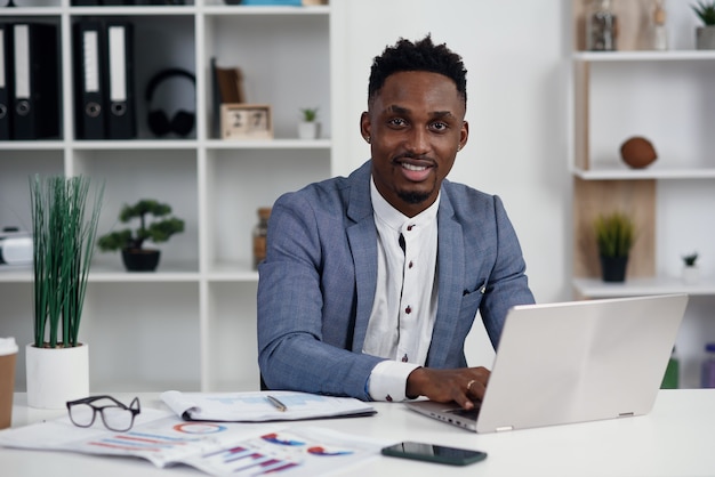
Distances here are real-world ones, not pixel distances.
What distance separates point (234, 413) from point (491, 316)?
2.70 ft

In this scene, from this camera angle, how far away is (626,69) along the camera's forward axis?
145 inches

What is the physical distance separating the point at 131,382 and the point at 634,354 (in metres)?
2.44

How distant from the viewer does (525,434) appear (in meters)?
1.54

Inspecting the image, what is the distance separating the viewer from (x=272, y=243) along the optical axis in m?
2.11

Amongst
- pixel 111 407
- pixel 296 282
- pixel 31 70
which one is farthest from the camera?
pixel 31 70

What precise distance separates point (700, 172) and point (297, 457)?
243 cm

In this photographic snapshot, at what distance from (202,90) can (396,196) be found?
1429 mm

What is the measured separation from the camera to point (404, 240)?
7.25 ft

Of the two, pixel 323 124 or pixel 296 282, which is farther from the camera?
pixel 323 124

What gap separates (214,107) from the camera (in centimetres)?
357

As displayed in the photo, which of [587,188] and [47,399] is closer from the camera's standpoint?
[47,399]

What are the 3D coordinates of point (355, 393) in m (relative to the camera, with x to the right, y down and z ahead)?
(0.00, 0.25, 1.76)

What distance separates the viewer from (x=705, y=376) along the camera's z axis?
3.62m

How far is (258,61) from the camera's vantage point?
12.1 ft

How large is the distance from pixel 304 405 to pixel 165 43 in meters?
2.27

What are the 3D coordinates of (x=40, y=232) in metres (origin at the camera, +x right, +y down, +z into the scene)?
(-0.49, -0.01, 1.66)

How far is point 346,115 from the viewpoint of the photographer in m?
3.61

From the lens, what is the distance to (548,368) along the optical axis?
1.54 m

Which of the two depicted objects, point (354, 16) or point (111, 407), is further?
point (354, 16)

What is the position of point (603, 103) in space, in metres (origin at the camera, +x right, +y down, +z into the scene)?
(0.84, -0.46, 3.69)

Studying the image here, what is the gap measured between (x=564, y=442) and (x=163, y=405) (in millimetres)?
621

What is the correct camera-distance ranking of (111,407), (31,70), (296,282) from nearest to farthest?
(111,407) < (296,282) < (31,70)
